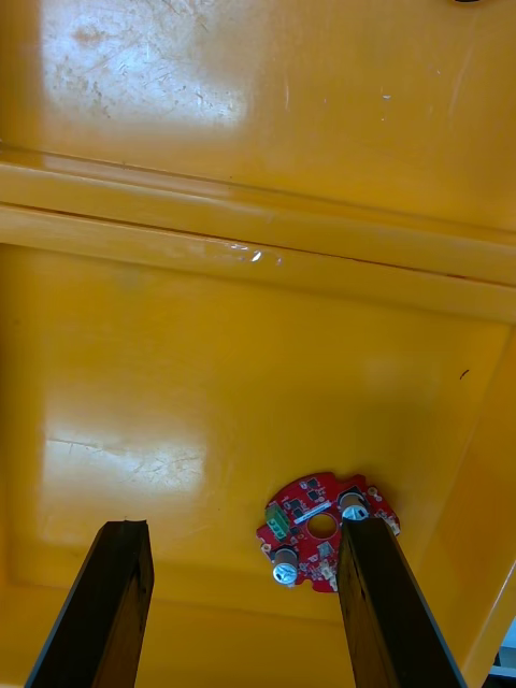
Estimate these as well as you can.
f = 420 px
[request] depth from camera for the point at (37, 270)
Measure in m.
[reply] About 0.237m
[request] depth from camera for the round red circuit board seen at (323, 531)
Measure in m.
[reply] About 0.288m
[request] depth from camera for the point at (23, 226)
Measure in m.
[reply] About 0.167m
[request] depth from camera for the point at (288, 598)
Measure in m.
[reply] About 0.318m
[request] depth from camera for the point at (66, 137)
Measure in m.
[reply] About 0.215m
